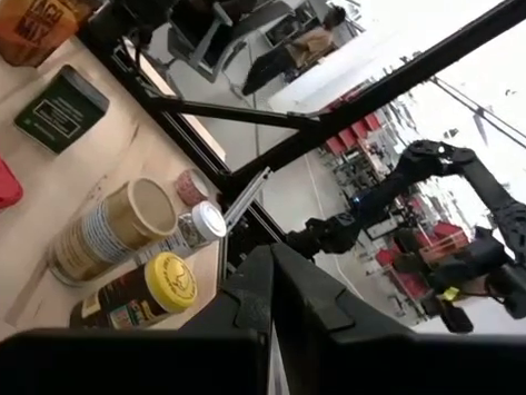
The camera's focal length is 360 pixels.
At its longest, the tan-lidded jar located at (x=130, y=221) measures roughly 12cm.
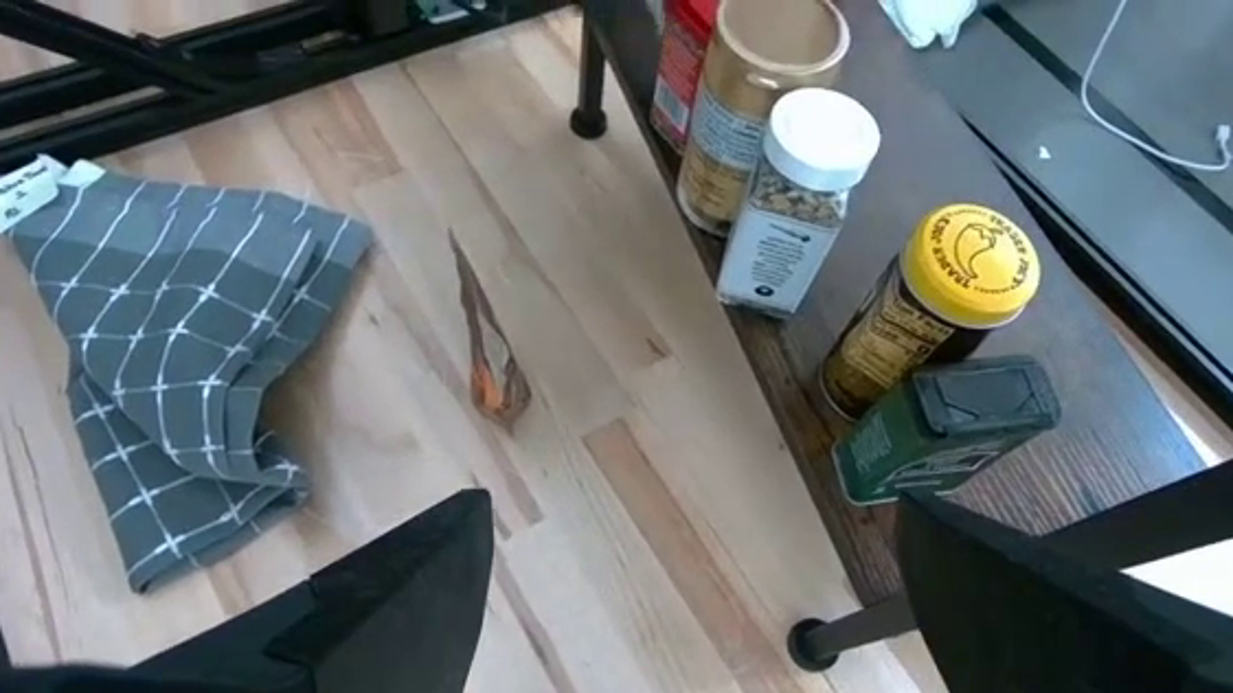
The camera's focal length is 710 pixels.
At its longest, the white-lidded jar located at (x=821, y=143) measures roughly 10cm.
